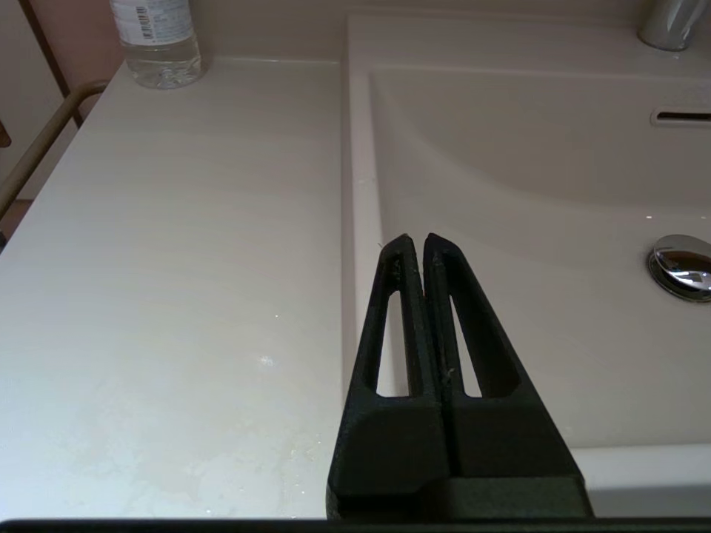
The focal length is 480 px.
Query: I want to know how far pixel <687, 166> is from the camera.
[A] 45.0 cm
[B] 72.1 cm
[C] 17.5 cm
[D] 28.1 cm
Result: A
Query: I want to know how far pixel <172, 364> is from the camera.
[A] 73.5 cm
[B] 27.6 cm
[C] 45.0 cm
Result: B
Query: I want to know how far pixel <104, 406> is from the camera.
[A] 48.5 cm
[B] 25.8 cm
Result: B
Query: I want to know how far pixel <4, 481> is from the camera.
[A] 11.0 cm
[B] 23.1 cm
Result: B
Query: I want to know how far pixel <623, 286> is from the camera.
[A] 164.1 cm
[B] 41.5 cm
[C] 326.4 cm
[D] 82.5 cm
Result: B
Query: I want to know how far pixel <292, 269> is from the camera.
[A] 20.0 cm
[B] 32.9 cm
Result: B
